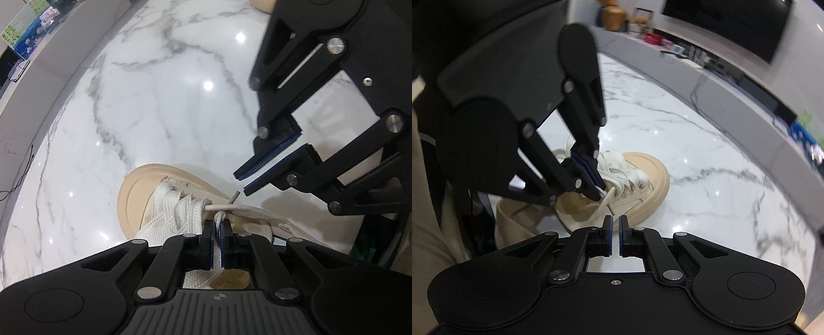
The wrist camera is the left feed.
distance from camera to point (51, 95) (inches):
47.2
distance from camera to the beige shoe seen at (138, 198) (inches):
8.6
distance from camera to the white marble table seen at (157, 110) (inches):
13.1
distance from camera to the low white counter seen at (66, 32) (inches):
42.6
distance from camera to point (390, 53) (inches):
2.4
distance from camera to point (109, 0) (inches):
47.3
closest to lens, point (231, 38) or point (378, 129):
point (378, 129)
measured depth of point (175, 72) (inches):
13.8
